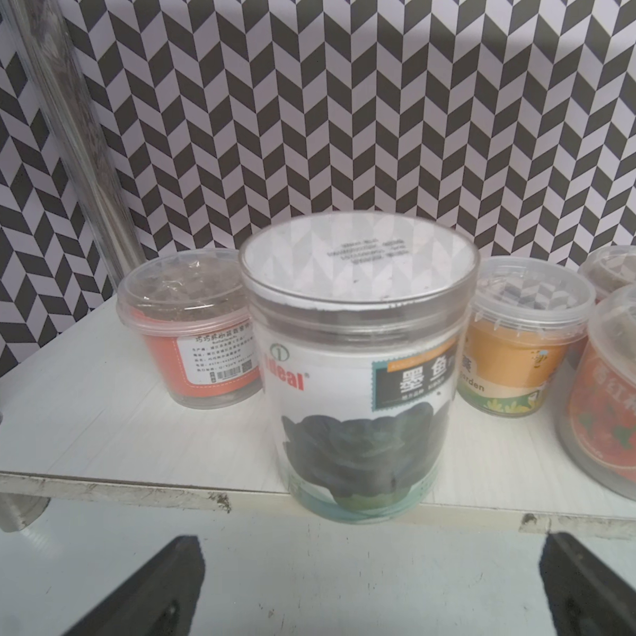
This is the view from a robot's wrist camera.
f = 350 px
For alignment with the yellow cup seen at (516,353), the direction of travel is right.
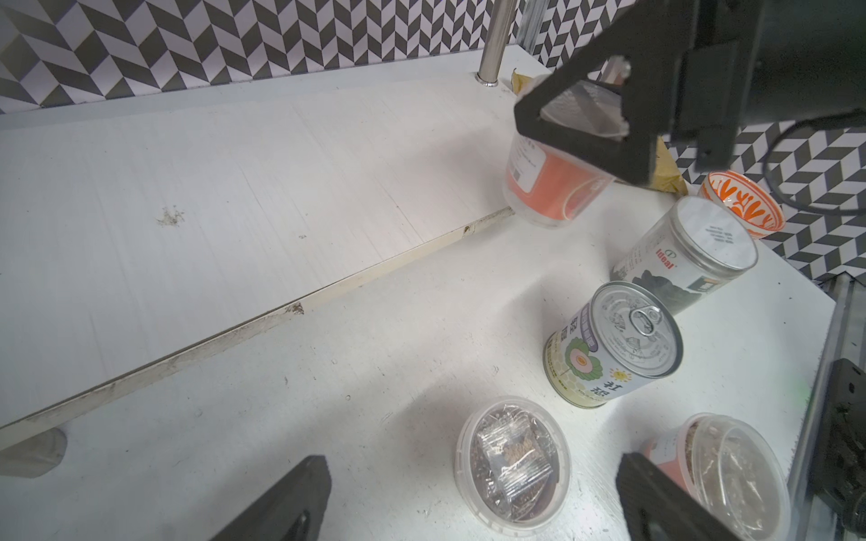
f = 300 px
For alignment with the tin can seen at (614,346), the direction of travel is right.
